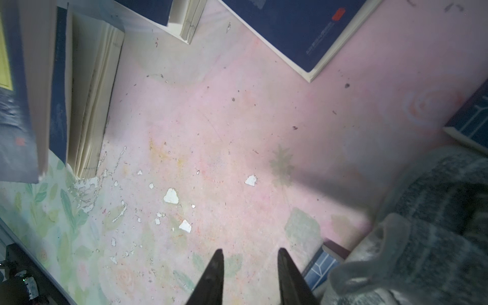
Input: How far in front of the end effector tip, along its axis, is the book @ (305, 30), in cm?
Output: 9.2
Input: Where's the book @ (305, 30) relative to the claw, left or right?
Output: right
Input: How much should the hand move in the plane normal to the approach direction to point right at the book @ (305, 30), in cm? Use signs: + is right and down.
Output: (4.5, -10.9)
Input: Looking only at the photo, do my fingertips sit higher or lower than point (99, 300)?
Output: higher
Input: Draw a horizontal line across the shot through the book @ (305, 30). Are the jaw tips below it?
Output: yes
